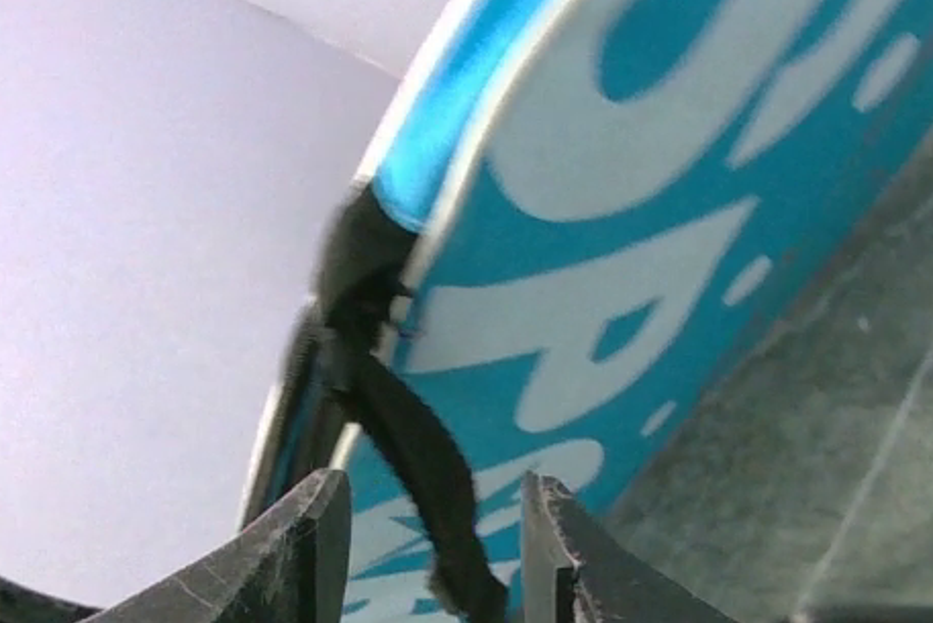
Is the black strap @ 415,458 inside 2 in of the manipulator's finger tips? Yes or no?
Yes.
